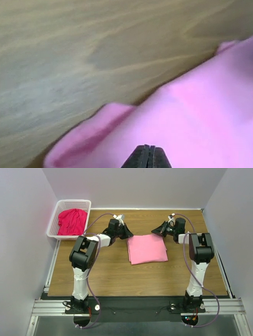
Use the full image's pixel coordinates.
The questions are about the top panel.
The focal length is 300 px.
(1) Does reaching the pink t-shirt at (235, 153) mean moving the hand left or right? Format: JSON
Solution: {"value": "right"}
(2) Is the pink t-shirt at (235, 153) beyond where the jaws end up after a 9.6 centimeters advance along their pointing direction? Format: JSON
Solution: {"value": false}
